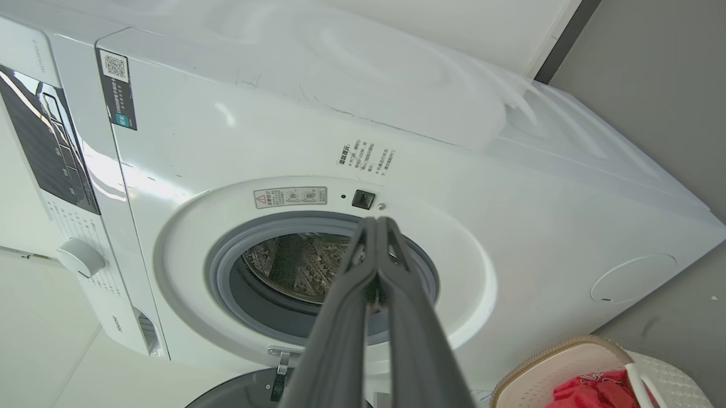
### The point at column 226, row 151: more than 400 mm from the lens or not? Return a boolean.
false

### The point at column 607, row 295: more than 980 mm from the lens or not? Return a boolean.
false

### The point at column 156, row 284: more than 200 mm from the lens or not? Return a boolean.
true

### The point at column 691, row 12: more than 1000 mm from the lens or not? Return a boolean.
false

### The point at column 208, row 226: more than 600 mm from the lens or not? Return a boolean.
false

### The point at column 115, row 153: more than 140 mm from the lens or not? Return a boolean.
true

